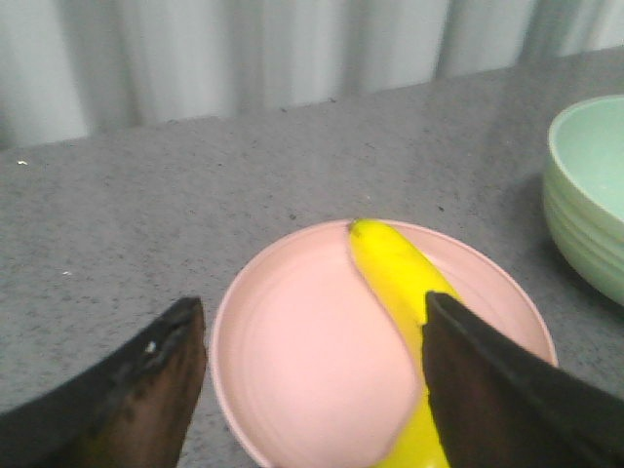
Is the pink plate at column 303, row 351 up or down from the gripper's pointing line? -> The gripper should go down.
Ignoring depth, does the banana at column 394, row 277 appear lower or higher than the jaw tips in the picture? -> In the picture, the banana at column 394, row 277 appears higher than the jaw tips.
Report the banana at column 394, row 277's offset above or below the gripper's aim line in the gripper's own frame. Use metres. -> The gripper should go 0.072 m down.
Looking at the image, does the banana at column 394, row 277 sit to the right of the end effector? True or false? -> true
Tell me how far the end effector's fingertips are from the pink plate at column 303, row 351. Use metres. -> Estimated at 0.195 m.
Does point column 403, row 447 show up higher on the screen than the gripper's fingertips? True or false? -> False.
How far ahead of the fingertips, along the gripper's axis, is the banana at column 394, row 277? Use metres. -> Roughly 0.173 m.
